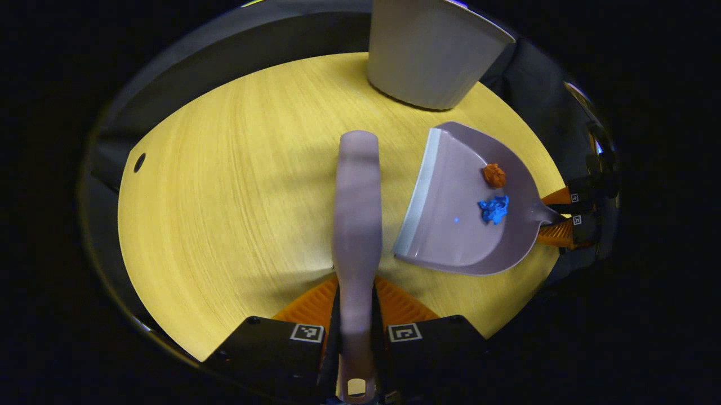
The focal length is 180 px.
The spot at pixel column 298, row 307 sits 0.089 m from the camera.
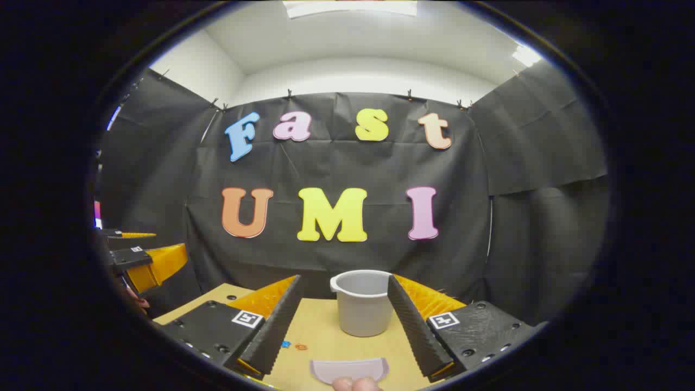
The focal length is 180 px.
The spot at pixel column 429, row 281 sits 0.776 m from the camera.
